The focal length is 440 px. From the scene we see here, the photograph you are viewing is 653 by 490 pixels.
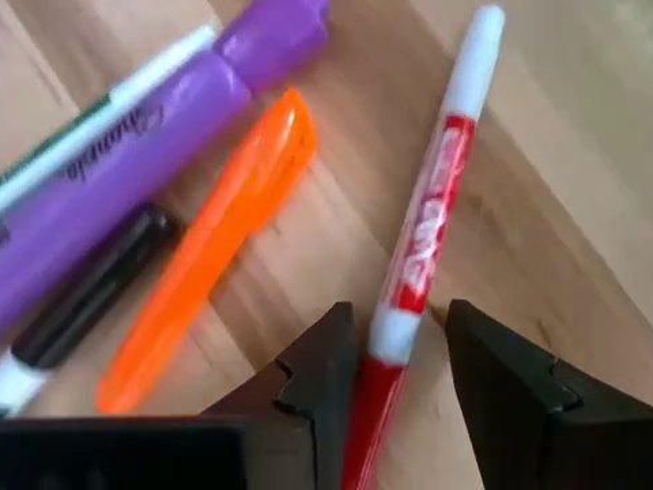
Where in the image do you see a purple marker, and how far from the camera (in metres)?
[125, 164], 0.102 metres

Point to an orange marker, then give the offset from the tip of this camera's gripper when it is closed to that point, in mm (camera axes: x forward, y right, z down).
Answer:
[212,245], offset (-6, -45, -18)

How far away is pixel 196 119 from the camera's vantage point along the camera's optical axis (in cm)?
10.3

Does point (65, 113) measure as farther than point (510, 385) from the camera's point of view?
Yes

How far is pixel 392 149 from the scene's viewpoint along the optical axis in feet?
0.352

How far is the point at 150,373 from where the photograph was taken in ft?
0.343

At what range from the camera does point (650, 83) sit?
0.101 m

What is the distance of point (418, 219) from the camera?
3.90 inches

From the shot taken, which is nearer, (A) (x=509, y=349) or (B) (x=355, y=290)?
(A) (x=509, y=349)

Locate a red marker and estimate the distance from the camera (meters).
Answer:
[416, 259], 0.098 meters

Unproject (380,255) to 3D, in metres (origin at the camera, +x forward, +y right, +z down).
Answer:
(0.107, 0.013, 0.002)

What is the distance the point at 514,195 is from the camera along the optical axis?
0.103 m

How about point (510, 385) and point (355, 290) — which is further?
point (355, 290)

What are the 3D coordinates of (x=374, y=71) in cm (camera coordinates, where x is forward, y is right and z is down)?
(10.8, 1.2, -4.3)

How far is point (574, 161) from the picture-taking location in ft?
0.335

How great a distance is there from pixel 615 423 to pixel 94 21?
0.439ft

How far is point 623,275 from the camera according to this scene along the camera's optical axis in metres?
0.101

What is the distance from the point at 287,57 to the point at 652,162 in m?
0.092

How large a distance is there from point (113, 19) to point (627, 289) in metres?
0.142
